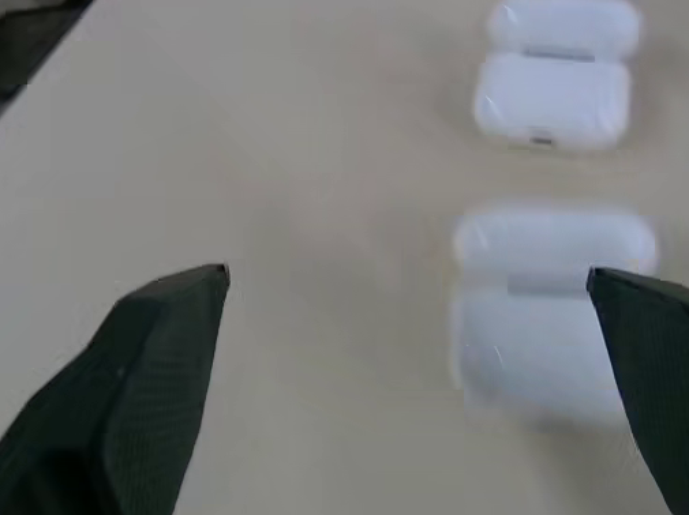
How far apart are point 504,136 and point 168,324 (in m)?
0.146

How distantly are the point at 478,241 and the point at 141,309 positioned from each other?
9.5 cm

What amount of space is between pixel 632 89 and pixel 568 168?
4.7 cm

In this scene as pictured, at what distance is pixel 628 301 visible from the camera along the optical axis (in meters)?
0.087

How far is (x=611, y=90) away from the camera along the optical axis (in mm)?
170

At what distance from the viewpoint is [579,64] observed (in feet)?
0.577

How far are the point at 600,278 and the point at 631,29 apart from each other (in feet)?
0.405

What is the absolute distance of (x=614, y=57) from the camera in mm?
175

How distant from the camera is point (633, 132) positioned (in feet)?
0.596

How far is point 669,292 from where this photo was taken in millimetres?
78

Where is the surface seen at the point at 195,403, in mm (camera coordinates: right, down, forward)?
(-23, 23, 86)

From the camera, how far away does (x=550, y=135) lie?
0.576 feet

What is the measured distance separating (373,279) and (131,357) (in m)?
0.101

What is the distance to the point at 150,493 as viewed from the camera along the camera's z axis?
6.8cm

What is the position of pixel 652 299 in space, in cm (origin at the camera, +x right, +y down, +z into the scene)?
(4.7, 0.6, 7.9)

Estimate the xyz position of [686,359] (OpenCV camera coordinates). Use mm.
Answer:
(46, 14, 70)

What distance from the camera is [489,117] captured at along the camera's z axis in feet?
0.606
